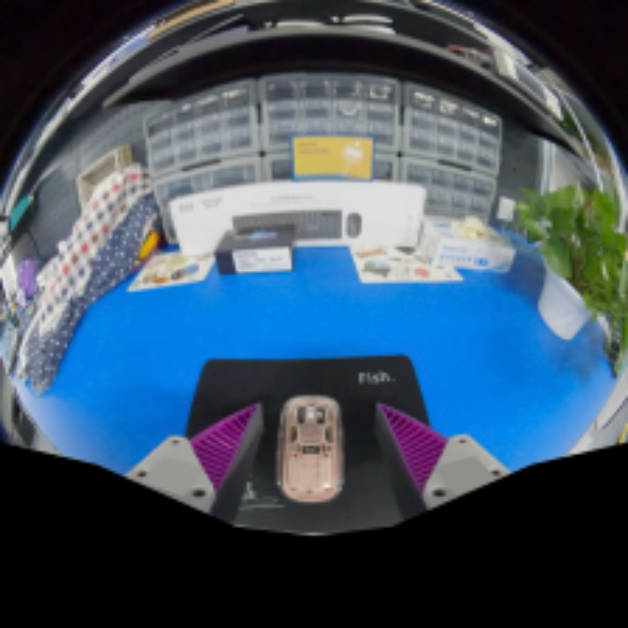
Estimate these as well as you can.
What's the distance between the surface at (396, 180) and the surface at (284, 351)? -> ~432 mm
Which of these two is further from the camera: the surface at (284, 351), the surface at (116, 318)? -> The surface at (116, 318), I'd say.
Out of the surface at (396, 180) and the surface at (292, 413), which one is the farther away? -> The surface at (396, 180) sits farther back.
